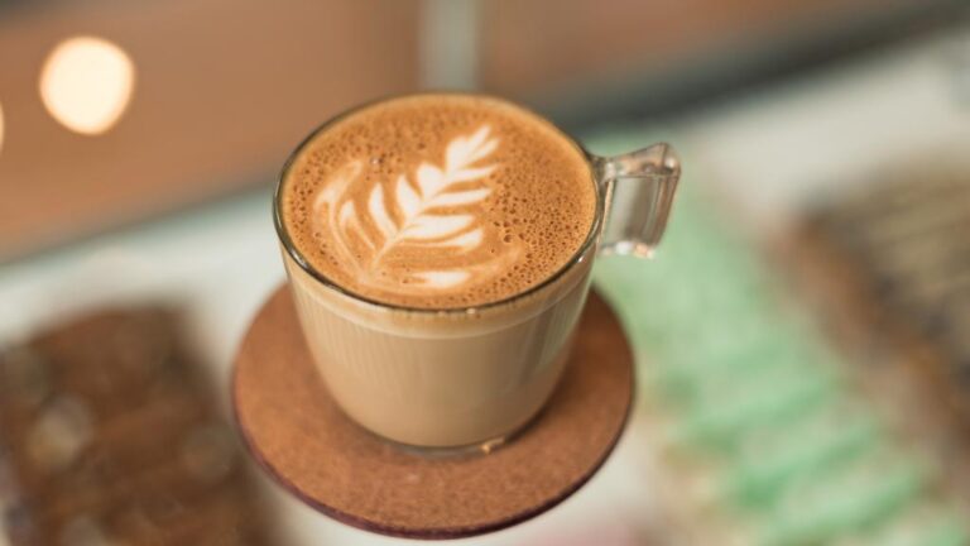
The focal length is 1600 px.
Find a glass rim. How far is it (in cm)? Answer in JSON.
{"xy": [412, 309], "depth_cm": 35.3}
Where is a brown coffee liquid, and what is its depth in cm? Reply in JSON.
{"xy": [437, 201], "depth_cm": 38.0}
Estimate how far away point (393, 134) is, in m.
0.395
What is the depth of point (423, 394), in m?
0.379
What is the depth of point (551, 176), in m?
0.385
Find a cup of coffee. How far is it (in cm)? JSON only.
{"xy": [452, 257], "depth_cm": 36.8}
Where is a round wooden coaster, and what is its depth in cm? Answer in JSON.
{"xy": [411, 477], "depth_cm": 39.6}
